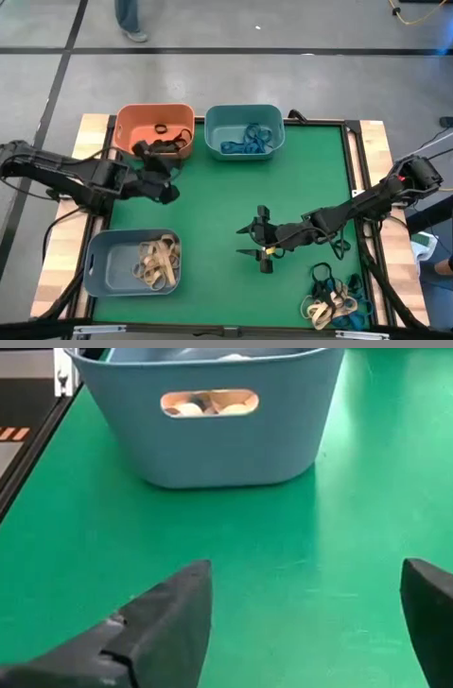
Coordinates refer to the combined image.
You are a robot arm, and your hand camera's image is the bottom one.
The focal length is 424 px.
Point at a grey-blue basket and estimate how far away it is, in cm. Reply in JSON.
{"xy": [213, 386], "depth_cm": 25.5}
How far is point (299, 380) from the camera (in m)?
0.259
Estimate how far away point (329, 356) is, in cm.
25.6
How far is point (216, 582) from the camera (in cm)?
28.2
